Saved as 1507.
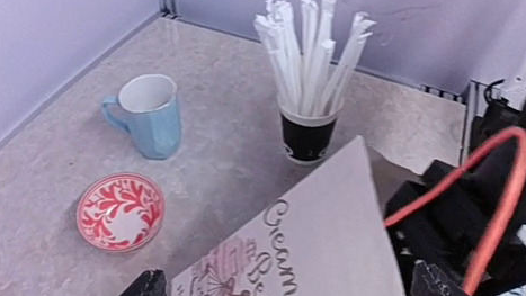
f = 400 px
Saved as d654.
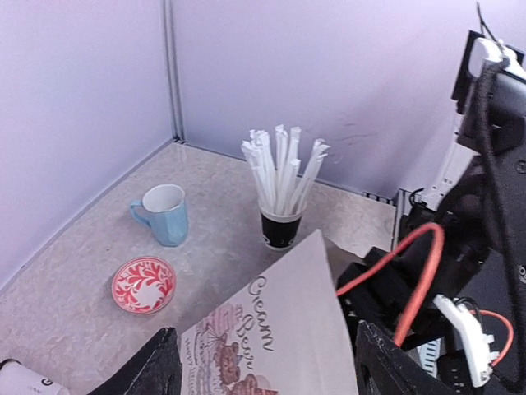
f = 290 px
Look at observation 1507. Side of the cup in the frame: left.
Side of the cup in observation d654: left.
